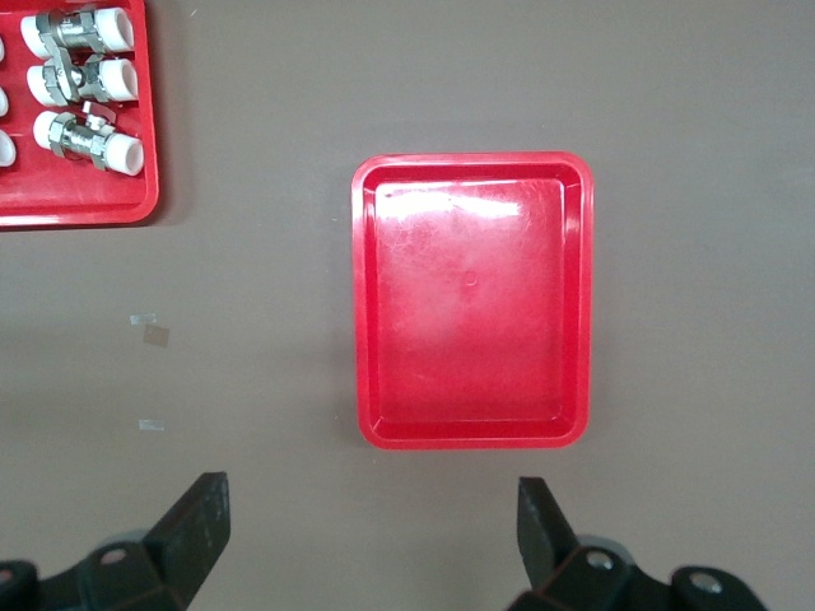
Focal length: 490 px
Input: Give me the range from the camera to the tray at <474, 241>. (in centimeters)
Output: Roughly 56.8 centimeters
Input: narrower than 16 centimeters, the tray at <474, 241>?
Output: No
